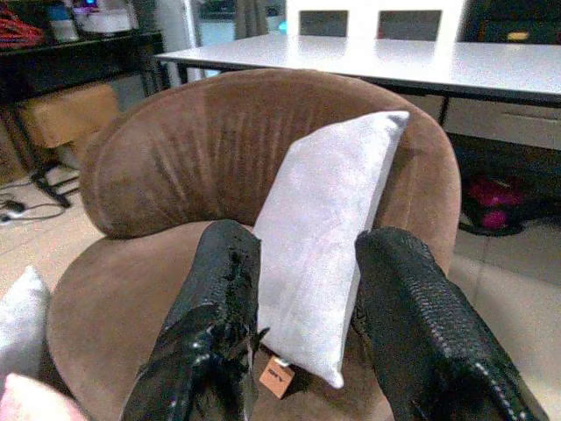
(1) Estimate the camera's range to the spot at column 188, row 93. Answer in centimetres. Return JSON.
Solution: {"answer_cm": 91}
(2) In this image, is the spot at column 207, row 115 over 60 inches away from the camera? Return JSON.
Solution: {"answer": false}
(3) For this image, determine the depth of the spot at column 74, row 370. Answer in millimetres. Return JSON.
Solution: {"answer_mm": 595}
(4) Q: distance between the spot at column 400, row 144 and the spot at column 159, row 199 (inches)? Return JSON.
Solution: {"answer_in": 23}
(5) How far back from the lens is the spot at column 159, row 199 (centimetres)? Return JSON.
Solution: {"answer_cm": 90}
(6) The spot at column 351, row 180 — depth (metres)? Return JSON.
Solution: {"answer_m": 0.53}
